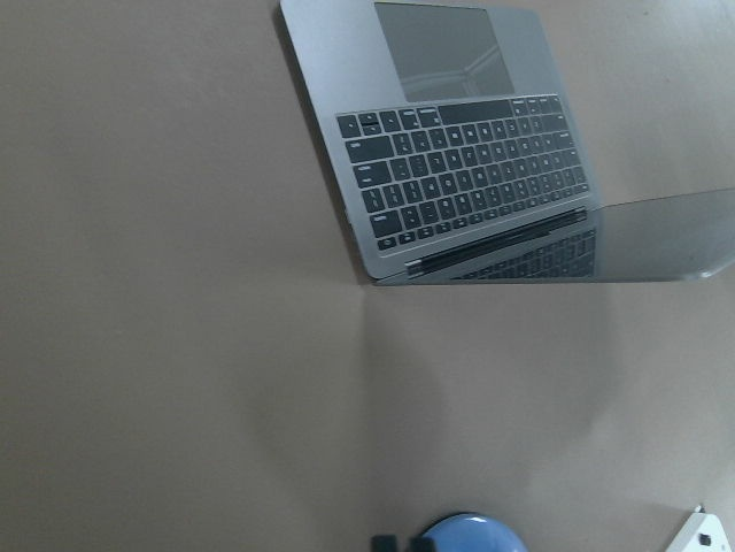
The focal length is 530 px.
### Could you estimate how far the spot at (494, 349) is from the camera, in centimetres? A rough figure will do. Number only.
43

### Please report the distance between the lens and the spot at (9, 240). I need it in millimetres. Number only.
261

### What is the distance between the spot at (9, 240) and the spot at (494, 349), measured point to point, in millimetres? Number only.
335

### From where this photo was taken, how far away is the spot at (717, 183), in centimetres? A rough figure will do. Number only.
72

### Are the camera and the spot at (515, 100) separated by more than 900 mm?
Nope.

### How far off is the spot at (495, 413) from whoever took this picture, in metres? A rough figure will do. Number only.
0.42

